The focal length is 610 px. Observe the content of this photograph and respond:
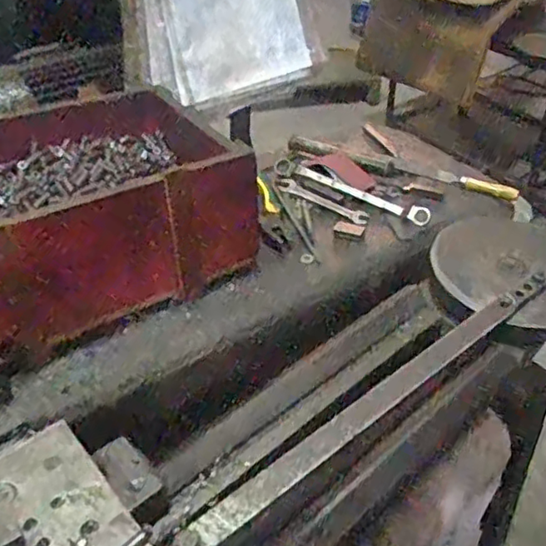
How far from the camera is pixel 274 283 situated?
73.5 centimetres

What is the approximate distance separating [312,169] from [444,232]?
10.02 inches

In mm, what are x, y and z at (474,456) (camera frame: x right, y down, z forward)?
(224, 200, 684)

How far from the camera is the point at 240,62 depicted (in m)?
0.910

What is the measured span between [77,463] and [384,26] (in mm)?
835

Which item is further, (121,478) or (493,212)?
(493,212)

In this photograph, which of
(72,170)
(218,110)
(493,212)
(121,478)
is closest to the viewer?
(121,478)

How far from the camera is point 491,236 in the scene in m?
0.736

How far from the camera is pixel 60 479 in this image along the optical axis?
45.7cm

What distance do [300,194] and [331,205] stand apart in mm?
52

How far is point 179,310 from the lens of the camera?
0.703 meters

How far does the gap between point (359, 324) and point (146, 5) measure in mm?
506

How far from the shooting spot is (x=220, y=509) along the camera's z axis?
0.485m

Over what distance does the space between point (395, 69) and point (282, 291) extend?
1.867ft

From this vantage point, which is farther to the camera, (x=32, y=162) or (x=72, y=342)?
(x=32, y=162)

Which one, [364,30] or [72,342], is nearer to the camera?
[72,342]

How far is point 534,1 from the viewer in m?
0.717

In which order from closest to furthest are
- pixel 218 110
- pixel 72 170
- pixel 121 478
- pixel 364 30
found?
pixel 121 478, pixel 72 170, pixel 218 110, pixel 364 30

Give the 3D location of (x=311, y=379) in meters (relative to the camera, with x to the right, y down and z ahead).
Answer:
(0.041, 0.104, 0.633)

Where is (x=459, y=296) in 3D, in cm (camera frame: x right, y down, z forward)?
(20.7, 2.5, 66.4)

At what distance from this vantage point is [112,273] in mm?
696

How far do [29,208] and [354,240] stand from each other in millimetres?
379

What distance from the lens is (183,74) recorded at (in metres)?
0.863
